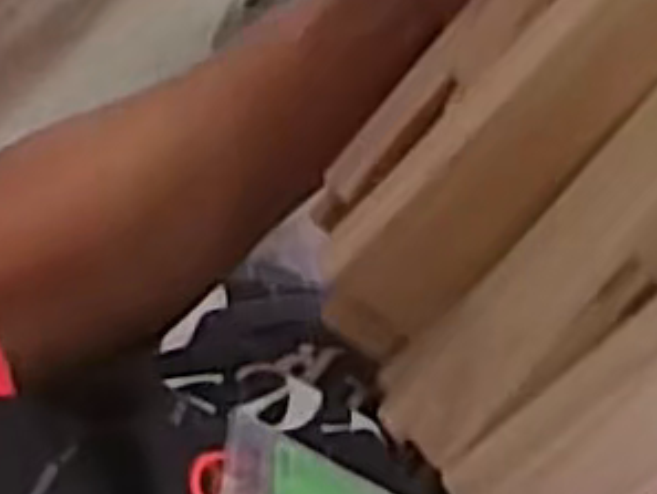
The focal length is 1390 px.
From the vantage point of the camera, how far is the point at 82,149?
463 millimetres

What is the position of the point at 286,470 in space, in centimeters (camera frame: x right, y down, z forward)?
(-1.0, 5.5, 34.3)

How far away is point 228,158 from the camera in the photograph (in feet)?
1.609

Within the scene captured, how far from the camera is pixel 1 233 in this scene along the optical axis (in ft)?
1.473

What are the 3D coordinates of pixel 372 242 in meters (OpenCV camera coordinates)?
(0.014, -0.001, 0.444)

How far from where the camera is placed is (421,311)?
18.13 inches

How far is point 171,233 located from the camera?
0.488 meters

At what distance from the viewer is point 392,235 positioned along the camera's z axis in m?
0.446

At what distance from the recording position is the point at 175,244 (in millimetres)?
492

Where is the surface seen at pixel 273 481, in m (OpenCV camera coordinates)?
(-0.013, 0.056, 0.330)

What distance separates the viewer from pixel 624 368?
0.403 m

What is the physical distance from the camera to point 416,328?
462 mm
